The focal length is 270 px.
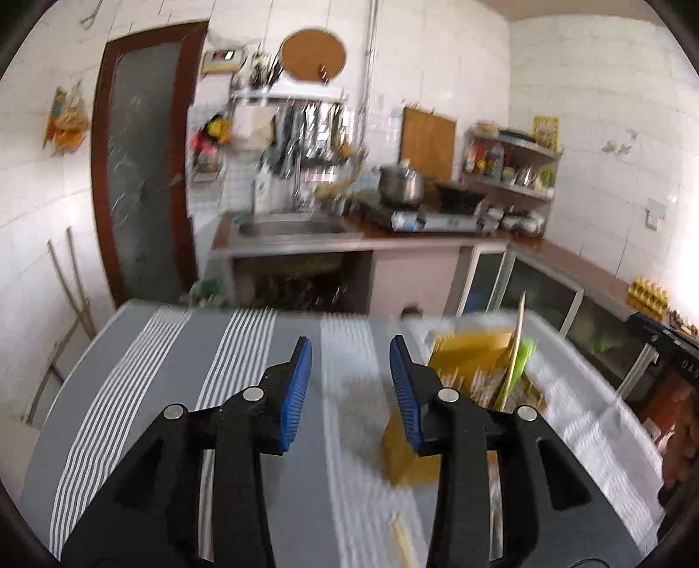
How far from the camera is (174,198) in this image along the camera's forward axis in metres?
1.17

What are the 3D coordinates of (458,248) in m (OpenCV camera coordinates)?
(0.574, -0.160, 1.330)

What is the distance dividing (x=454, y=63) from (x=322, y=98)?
109.2cm

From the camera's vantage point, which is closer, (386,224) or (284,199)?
(386,224)

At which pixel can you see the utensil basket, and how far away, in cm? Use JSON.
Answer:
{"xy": [463, 350], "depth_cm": 24.1}

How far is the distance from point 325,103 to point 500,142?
1243 millimetres

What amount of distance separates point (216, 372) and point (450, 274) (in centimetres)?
127.9

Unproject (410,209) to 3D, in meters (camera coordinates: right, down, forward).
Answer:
(0.297, -0.336, 1.256)

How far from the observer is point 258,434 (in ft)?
0.21

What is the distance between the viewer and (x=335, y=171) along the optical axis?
1.41 metres

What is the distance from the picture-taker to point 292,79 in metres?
1.11

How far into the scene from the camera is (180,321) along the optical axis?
45.2 centimetres

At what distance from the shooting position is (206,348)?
40.5 cm

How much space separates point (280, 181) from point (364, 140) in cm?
52.9

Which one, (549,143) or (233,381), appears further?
(549,143)

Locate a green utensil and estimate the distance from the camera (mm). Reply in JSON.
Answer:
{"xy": [518, 363], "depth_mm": 251}

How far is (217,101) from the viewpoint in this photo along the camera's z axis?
1030 mm

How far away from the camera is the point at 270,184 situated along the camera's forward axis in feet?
4.24

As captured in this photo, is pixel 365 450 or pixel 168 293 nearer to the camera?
pixel 365 450
